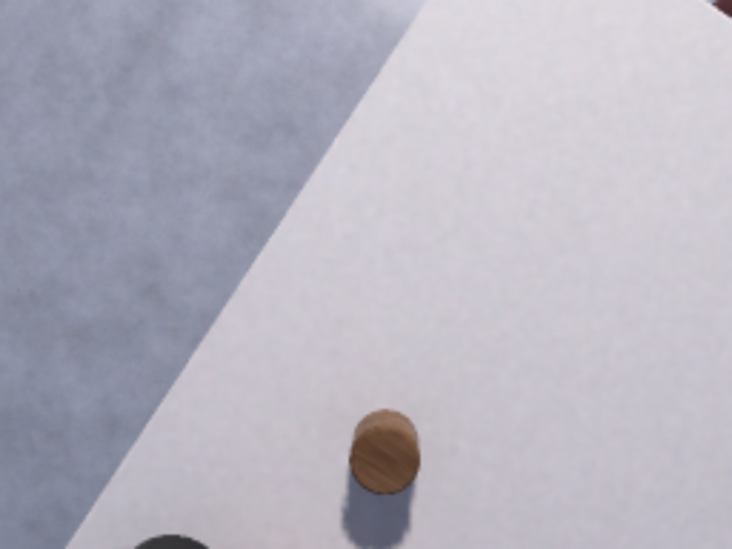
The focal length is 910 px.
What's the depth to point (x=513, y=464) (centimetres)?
33.7 centimetres or so.
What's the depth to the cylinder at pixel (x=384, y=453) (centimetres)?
31.0 centimetres or so.
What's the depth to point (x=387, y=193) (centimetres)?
33.1 centimetres or so.
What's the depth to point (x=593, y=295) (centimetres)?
33.1 centimetres or so.
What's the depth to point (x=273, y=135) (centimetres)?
100.5 centimetres or so.
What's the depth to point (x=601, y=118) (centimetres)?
32.6 centimetres or so.
